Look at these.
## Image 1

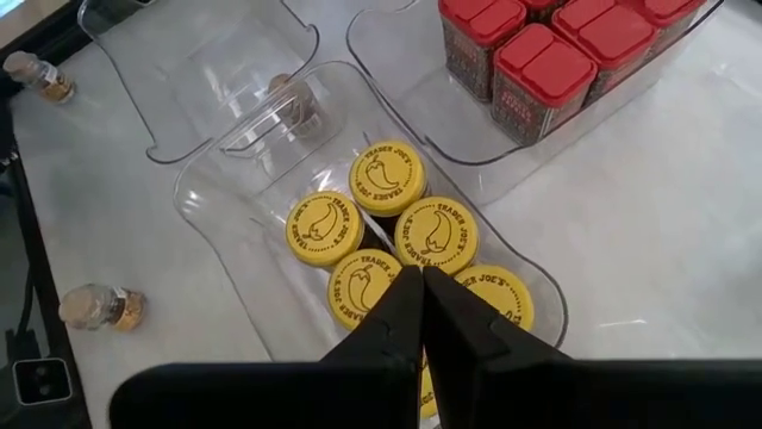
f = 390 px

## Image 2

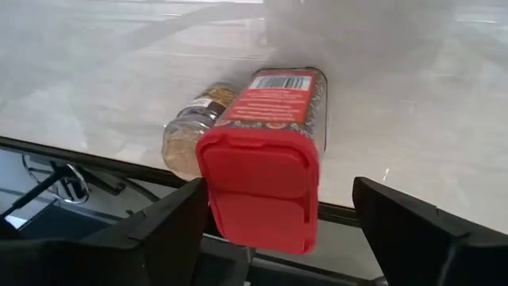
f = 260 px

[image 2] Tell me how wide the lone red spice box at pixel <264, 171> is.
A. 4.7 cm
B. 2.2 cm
A. 4.7 cm
